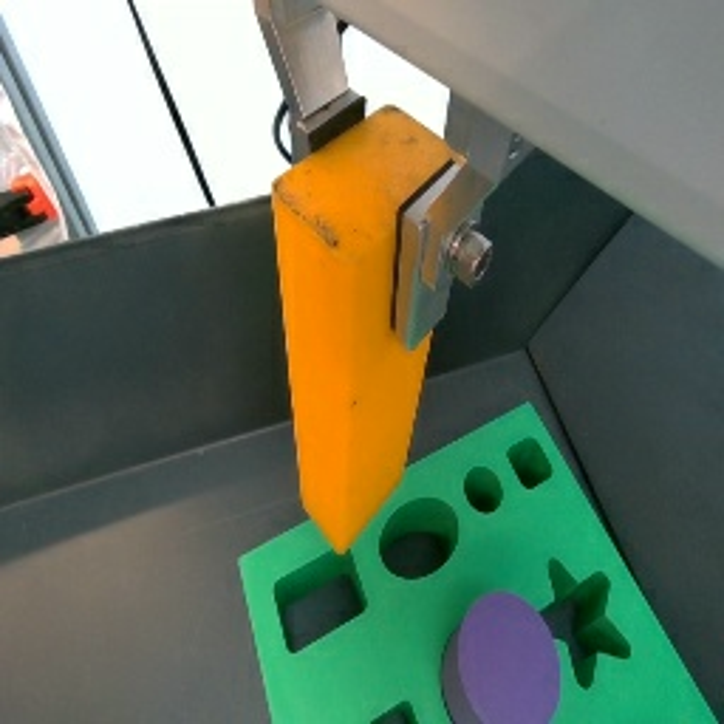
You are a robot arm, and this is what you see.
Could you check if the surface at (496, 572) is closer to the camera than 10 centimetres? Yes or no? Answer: no
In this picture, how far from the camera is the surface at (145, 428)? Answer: around 35 centimetres
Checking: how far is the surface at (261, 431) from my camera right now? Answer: around 38 centimetres
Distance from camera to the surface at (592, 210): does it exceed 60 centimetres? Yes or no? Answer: no
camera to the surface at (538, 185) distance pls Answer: around 34 centimetres
